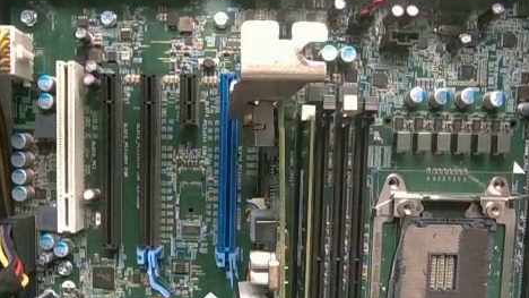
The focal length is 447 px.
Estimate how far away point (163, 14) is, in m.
0.230
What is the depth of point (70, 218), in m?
0.225
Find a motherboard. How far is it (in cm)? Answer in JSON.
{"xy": [179, 207], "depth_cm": 23.7}
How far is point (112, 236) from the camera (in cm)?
23.1
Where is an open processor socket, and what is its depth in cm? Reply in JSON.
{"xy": [443, 266], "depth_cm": 23.7}
